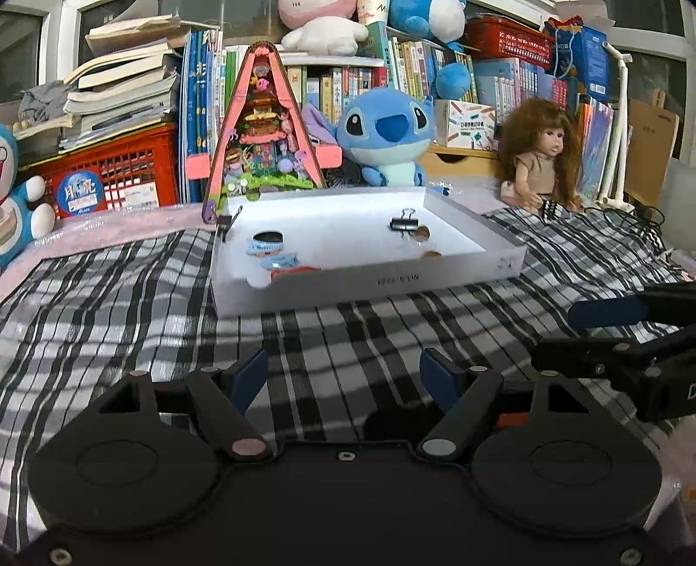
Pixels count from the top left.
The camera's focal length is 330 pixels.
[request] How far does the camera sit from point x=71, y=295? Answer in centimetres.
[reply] 24 cm
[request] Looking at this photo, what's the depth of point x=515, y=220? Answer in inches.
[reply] 16 in
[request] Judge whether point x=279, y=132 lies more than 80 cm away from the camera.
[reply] no
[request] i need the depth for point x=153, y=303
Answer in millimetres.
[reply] 233 mm
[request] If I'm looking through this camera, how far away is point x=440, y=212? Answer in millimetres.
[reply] 444 mm
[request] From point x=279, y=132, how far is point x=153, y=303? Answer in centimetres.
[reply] 28 cm
